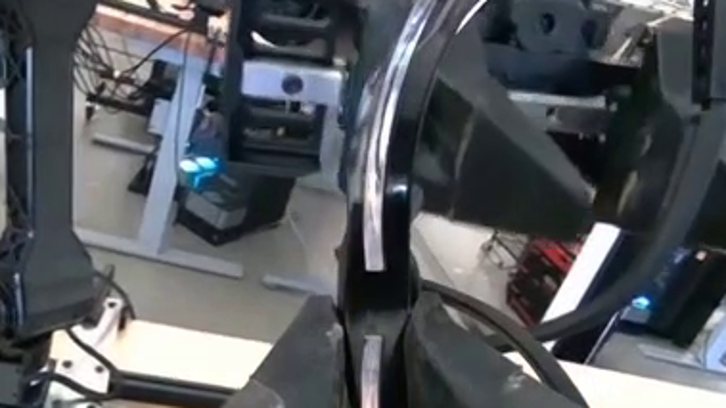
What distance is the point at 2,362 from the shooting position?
486mm

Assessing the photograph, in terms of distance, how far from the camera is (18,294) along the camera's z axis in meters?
0.451

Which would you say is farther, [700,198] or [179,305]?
[179,305]

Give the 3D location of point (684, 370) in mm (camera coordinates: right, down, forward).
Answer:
(1502, 786, 3039)

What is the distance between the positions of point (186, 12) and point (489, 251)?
7.058ft

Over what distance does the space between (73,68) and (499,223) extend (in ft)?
1.364

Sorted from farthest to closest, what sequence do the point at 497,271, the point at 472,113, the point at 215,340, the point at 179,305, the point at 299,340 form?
the point at 497,271 > the point at 179,305 > the point at 215,340 > the point at 472,113 > the point at 299,340

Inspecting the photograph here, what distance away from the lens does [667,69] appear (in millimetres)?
174

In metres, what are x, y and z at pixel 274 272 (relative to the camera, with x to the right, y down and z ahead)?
(-0.358, 0.276, 2.458)

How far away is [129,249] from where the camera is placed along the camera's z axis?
2216 millimetres

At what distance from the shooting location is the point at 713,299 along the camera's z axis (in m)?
3.109

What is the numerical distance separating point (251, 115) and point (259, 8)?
0.031m

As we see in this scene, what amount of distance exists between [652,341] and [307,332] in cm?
347.8

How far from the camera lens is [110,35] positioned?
1.948m

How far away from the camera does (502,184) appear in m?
0.137

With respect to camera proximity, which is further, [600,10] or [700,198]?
[600,10]

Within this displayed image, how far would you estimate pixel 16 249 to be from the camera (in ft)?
1.491

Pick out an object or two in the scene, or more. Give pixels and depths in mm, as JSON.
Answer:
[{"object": "thin chrome bar", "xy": [370, 391], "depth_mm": 90}]
